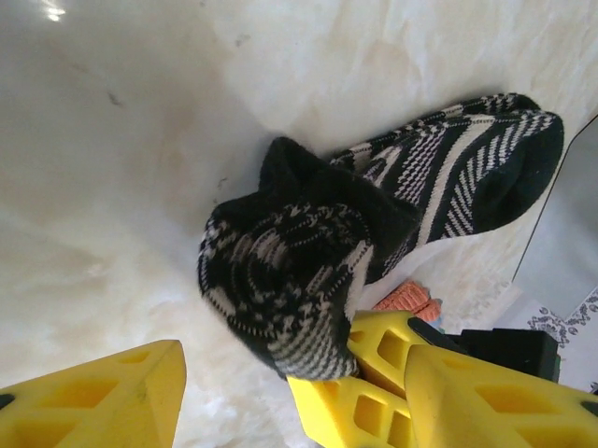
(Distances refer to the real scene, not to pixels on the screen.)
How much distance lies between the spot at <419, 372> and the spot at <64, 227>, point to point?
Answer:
Straight line: 8.8 cm.
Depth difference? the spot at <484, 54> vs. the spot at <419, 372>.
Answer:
The spot at <484, 54> is farther by 6.3 cm.
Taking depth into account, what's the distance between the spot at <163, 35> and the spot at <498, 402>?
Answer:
approx 9.9 cm
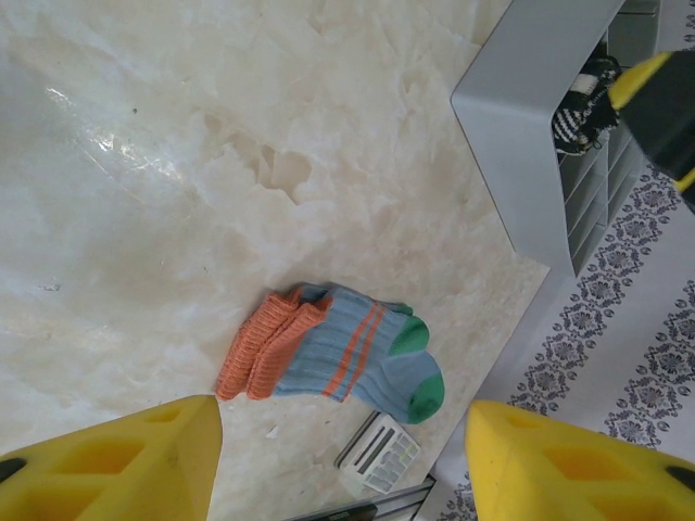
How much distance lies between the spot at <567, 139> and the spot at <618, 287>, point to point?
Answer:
Straight line: 52.7 cm.
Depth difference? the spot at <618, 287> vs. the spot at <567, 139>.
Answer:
The spot at <618, 287> is farther by 41.1 cm.
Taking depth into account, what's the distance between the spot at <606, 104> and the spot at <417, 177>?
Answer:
approx 13.3 cm
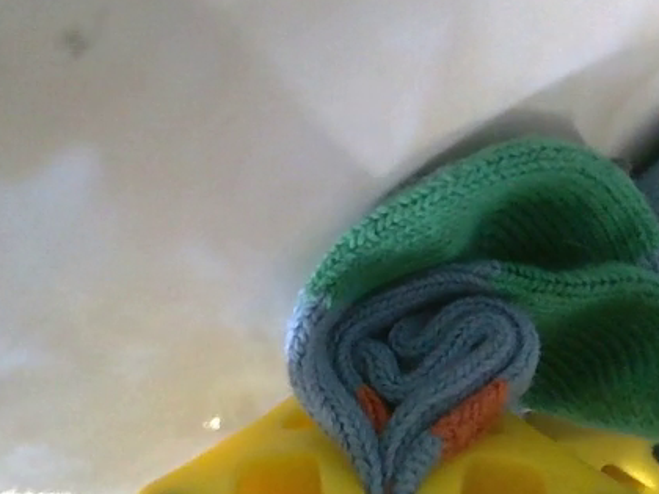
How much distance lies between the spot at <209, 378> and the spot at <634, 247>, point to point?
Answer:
Straight line: 6.2 cm.
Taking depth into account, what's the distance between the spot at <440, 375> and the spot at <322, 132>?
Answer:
approx 3.5 cm
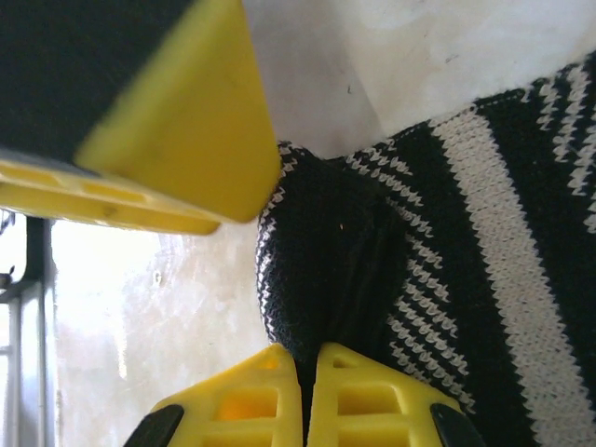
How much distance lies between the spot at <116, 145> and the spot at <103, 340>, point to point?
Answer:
Straight line: 15.7 cm.
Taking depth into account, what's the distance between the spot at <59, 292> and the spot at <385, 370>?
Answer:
approx 19.7 cm
